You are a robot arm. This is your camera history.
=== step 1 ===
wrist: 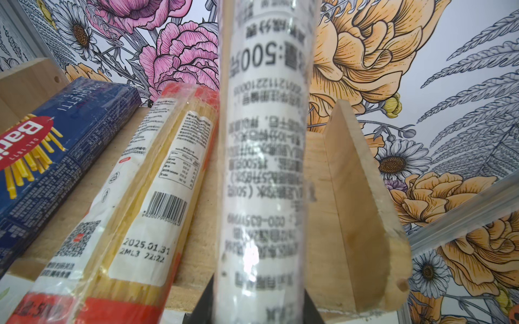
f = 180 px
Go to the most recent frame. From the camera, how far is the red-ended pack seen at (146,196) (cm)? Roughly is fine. 14 cm
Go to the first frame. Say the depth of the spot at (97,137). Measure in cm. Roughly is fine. 19 cm
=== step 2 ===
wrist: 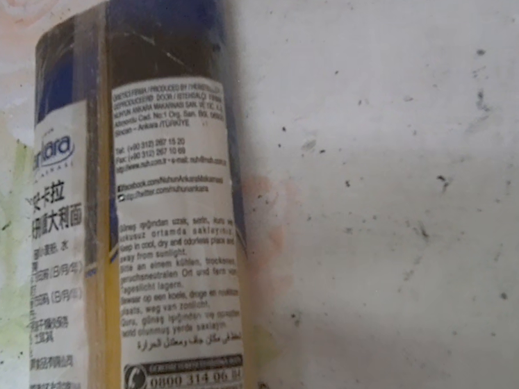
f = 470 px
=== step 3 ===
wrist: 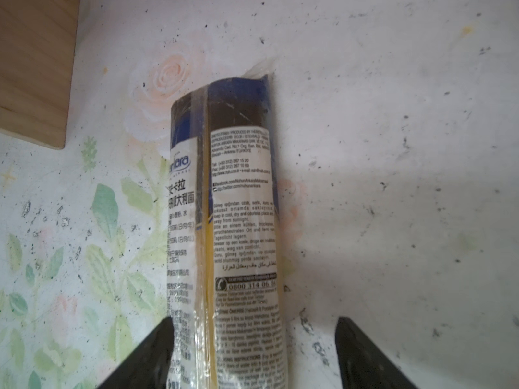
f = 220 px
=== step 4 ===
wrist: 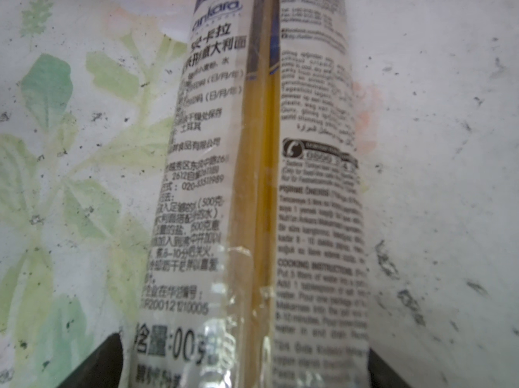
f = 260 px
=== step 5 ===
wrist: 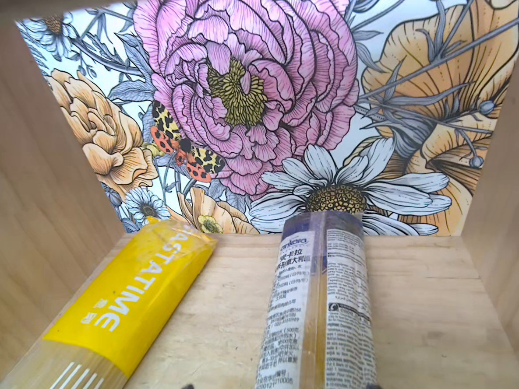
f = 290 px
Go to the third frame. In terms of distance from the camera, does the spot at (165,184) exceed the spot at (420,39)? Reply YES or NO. YES
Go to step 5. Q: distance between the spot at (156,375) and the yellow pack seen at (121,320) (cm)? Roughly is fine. 5 cm
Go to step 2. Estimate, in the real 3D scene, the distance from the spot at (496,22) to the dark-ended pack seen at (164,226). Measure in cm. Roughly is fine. 12 cm
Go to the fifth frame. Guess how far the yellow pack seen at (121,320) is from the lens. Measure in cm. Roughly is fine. 22 cm
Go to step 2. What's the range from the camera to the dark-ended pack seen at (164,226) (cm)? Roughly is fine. 14 cm
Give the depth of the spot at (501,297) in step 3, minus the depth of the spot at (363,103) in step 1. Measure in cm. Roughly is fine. -26 cm
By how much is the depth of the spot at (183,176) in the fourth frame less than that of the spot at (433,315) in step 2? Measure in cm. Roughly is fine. 5 cm
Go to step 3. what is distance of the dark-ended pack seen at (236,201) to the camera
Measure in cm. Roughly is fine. 13 cm
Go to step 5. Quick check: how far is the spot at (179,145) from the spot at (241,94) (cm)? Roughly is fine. 17 cm
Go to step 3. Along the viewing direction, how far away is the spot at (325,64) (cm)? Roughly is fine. 16 cm
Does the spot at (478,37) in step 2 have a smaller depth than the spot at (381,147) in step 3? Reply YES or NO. NO
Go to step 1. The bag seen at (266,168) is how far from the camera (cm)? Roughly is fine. 5 cm
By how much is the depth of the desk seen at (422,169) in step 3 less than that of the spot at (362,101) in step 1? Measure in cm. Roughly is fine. 24 cm
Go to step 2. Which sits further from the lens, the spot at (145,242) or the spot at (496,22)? the spot at (496,22)
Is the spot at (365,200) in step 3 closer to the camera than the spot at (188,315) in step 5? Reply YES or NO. YES
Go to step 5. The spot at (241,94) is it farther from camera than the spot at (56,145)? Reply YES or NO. YES
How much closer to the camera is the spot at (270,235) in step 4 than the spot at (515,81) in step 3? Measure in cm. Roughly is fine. 4 cm
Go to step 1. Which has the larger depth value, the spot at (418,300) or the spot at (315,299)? the spot at (418,300)
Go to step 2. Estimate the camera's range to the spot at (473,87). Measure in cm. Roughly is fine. 16 cm
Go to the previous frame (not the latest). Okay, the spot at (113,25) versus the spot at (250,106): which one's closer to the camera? the spot at (250,106)
